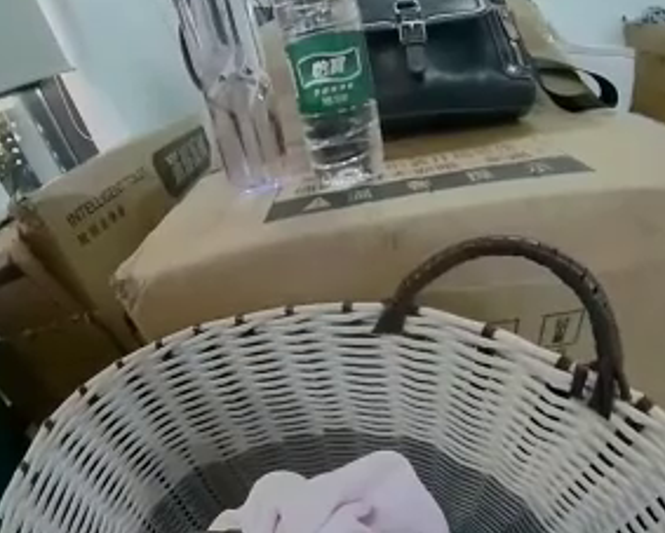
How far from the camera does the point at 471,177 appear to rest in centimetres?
26.4

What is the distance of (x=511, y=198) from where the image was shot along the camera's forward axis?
0.218 meters

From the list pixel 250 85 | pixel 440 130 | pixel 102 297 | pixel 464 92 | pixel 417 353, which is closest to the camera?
pixel 417 353

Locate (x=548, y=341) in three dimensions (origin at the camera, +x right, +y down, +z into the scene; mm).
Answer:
(162, 48, 247)

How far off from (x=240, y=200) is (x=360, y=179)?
0.112 metres

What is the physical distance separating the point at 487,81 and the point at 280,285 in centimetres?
30.5

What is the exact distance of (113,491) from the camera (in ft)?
0.690

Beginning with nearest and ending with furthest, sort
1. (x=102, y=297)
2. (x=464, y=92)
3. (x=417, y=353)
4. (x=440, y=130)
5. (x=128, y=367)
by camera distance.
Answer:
(x=417, y=353)
(x=128, y=367)
(x=464, y=92)
(x=440, y=130)
(x=102, y=297)

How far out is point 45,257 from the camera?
15.16 inches

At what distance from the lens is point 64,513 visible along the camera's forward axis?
162 millimetres

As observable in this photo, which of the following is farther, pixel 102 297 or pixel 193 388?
pixel 102 297

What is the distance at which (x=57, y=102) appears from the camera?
1362mm

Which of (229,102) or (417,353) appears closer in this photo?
(417,353)

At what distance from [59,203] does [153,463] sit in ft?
1.215

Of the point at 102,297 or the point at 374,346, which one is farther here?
the point at 102,297

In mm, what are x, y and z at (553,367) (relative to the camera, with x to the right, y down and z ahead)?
(109, 44, 158)

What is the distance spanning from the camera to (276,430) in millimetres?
274

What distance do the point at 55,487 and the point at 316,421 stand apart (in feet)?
0.676

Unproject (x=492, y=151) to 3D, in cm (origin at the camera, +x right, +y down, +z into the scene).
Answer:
(14.0, -10.5, 31.5)

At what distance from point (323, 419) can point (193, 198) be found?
0.921ft

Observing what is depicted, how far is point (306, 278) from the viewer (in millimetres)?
245

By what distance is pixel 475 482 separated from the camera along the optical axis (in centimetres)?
23.4

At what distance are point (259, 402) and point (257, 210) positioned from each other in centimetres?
16.0
